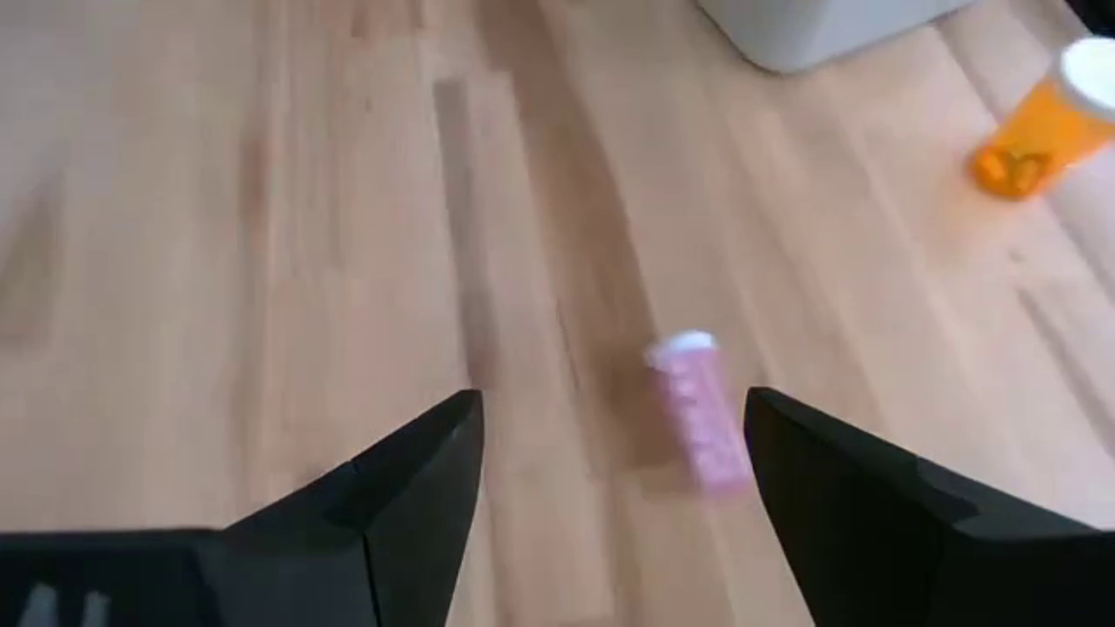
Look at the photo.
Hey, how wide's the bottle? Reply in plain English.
The bottle is approximately 2.6 centimetres in width.
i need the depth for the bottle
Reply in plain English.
In camera coordinates, the bottle has a depth of 24.2 centimetres.
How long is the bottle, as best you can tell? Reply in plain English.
Along its longest axis, the bottle measures 6.8 centimetres.
